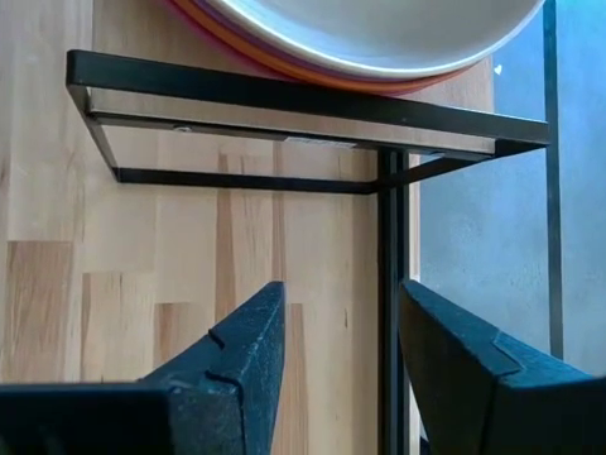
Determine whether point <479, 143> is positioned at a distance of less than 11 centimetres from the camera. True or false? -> false
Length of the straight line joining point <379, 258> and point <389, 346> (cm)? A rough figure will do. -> 8 centimetres
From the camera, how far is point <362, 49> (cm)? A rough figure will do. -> 16 centimetres
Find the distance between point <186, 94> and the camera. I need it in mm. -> 137 millimetres
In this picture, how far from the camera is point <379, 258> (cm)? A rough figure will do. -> 36 centimetres
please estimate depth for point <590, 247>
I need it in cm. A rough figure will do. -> 173 centimetres
